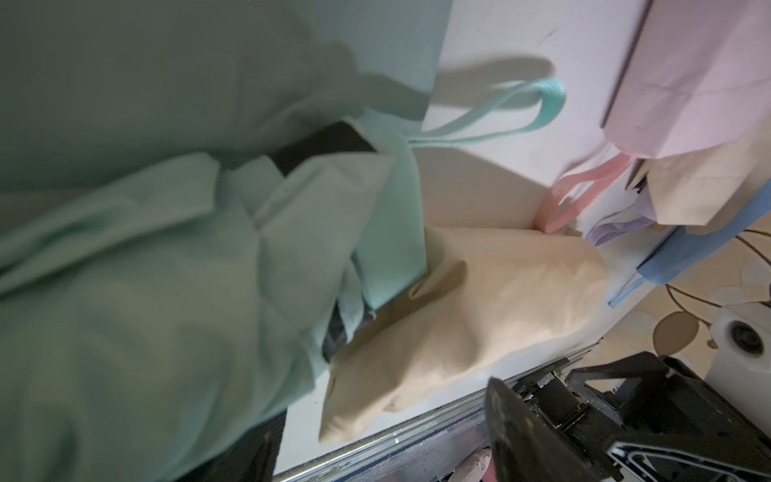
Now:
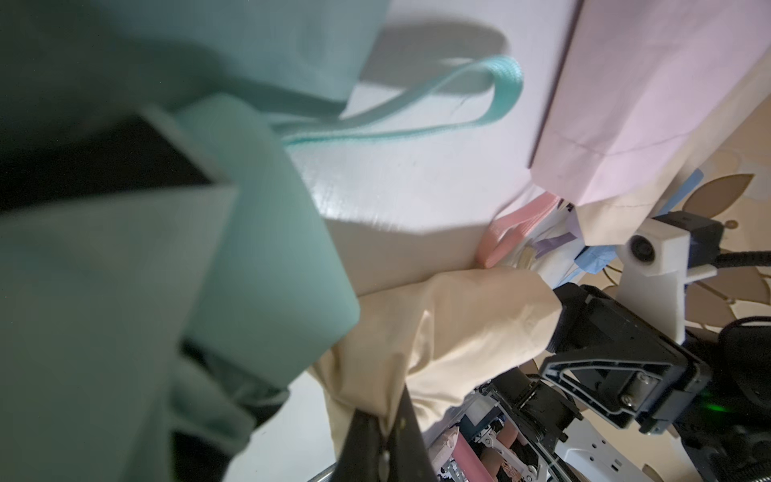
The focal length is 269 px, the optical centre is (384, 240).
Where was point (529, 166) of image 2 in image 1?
[602, 126]
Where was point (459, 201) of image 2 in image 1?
[533, 146]
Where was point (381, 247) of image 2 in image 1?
[460, 175]
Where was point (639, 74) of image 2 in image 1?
out of view
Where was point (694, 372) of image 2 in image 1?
out of view
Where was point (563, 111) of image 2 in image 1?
[647, 56]
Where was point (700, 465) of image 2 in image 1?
out of view
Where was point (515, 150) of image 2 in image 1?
[591, 100]
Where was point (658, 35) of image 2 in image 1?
out of view
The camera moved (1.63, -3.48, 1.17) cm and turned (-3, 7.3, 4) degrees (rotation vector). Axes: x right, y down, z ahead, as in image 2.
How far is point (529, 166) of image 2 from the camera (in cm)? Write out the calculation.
Same point in image 1: (602, 126)
Lens distortion: small
Without the rotation = (602, 126) rotated by (3, -7.3, -4) degrees = (546, 107)
Parallax in y = 107 - 166 = -59 px
Pixels from centre = 107 - 240 = -133 px
Depth = (focal length * move down - pixels from centre * move ahead) / parallax = (269 * (-3.48) - (-133) * 1.17) / (-59) = (-936.12 - (-155.61)) / (-59) = -780.51 / (-59) = 13.2 cm
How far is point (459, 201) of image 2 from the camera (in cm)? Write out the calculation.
Same point in image 1: (533, 146)
Lens distortion: small
Without the rotation = (533, 146) rotated by (3, -7.3, -4) degrees = (486, 127)
Parallax in y = 127 - 201 = -74 px
Pixels from centre = 127 - 240 = -113 px
Depth = (focal length * move down - pixels from centre * move ahead) / parallax = (269 * (-3.48) - (-113) * 1.17) / (-74) = (-936.12 - (-132.21)) / (-74) = -803.91 / (-74) = 10.9 cm
